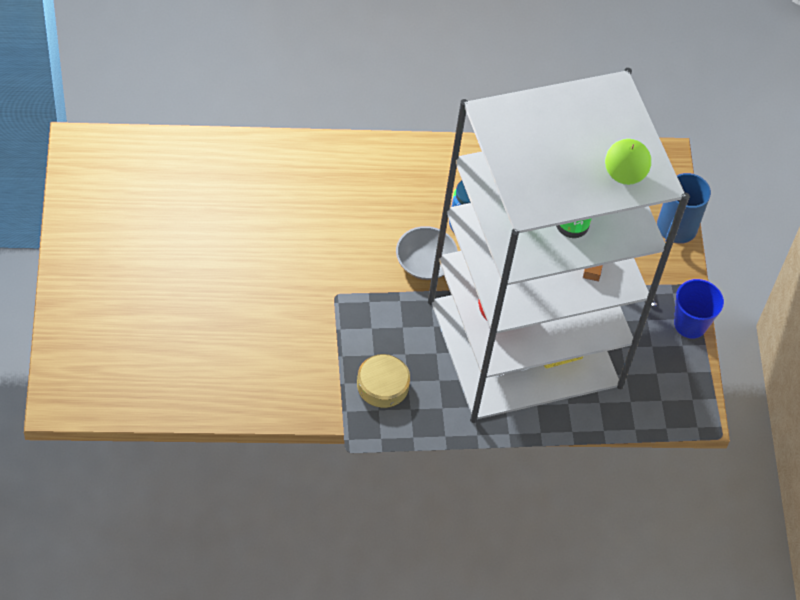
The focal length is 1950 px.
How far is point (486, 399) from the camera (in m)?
3.17
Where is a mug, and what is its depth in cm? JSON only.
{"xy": [692, 210], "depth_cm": 329.2}
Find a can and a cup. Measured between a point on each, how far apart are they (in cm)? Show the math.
Can: pixel (383, 380), depth ≈ 314.3 cm
Cup: pixel (696, 307), depth ≈ 328.9 cm
Offset in the image plane ≈ 54.1 cm
Depth offset = 328.9 − 314.3 = 14.6 cm
Distance = √(offset in the image plane² + depth offset²) = √(54.1² + 14.6²) = 56.0 cm
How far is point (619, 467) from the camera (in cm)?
387.4
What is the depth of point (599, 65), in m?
4.43
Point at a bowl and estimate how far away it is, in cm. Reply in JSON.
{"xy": [421, 251], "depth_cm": 332.1}
